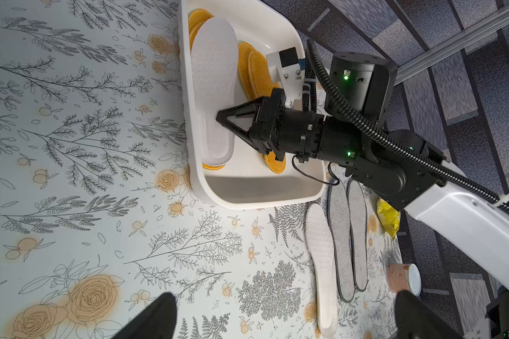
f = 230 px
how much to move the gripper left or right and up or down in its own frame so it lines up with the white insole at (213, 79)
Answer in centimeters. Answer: Shift 10.7 cm to the left and 5.3 cm up.
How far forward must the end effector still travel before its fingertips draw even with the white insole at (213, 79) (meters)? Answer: 0.312 m or so.
